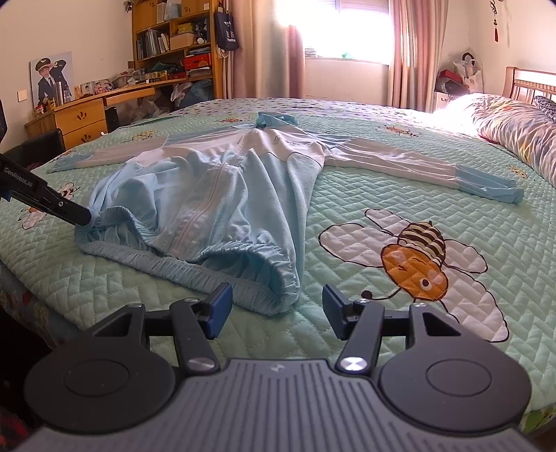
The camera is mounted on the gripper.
Which one is closer to the lens, point (355, 64) or point (446, 187), in this image? Point (446, 187).
Which one is closer to the lens, point (420, 272) or point (174, 83), in this image? Point (420, 272).
Which one is closer to the lens, point (234, 76) or point (394, 289), in this image? Point (394, 289).
I'd like the distance from the camera to point (383, 75). About 2.04 metres.
Measure how far point (355, 64) and point (383, 75) are from each other. About 0.29 metres.
